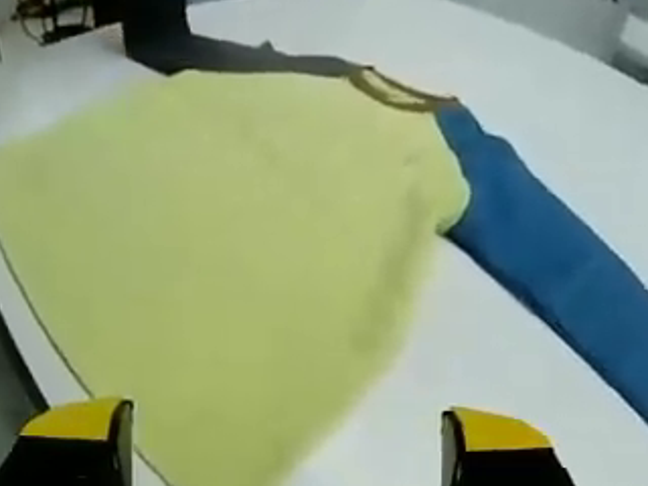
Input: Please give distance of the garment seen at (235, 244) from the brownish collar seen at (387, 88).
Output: 29.5 centimetres
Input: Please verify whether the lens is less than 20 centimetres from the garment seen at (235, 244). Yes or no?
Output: no
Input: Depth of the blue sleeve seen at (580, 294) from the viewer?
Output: 26.7 centimetres
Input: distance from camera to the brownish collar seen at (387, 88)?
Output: 46.5 centimetres
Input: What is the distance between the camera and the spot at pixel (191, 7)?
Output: 69.4 centimetres
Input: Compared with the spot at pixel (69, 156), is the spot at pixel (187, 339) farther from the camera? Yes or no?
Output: no
